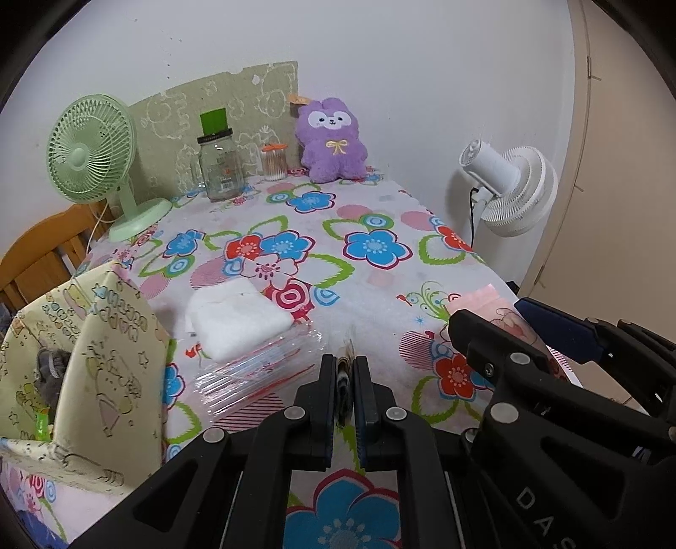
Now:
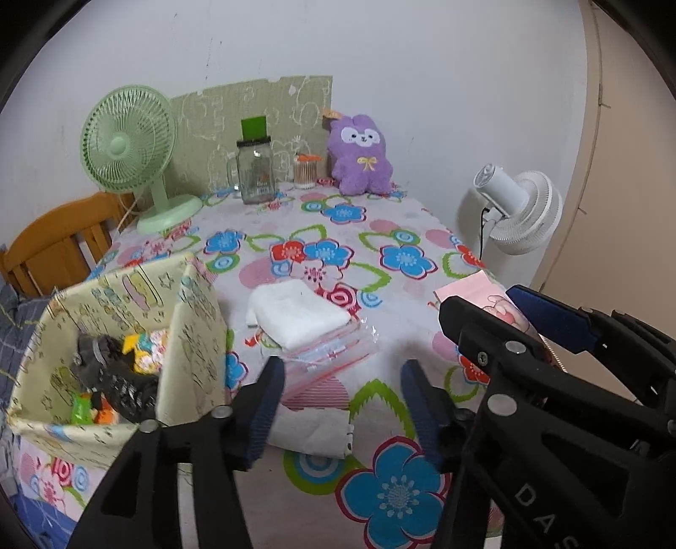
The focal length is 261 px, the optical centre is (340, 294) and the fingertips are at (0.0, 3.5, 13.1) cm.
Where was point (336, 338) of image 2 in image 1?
[275, 346]
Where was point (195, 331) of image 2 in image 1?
[108, 346]
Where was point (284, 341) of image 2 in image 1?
[213, 352]
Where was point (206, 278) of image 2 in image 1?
[134, 285]
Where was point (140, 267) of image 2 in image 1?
[76, 280]
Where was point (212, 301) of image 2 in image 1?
[142, 310]
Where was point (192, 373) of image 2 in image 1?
[98, 392]
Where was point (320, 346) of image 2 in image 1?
[255, 356]
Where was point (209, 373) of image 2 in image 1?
[129, 391]
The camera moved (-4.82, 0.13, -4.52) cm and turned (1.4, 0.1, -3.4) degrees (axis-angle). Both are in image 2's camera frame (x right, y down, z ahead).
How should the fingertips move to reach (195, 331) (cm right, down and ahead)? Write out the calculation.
In image 1: (108, 346)
Lens distortion: too large to triangulate
Depth by eye ≈ 15.5 cm
Right of the camera ≈ -9.7 cm
Down from the camera ≈ 2.4 cm
Offset = (right, down, depth) - fingertips = (-9.7, 2.4, 15.5) - (0.0, 3.5, 13.1) = (-9.7, -1.1, 2.4) cm
Between the fingers? no
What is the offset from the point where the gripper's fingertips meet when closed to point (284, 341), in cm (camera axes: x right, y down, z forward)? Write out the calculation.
In image 1: (213, 352)
Lens distortion: too large to triangulate
Depth by eye ≈ 21.2 cm
Right of the camera = (x - centre x) · depth / focal length = (284 - 340) · 21.2 / 261 = -4.5 cm
Down from the camera = (y - centre y) · depth / focal length = (341 - 294) · 21.2 / 261 = 3.8 cm
Offset = (right, down, depth) - fingertips = (-4.5, 3.8, 21.2) - (0.0, 3.5, 13.1) = (-4.5, 0.3, 8.1) cm
Between the fingers? no
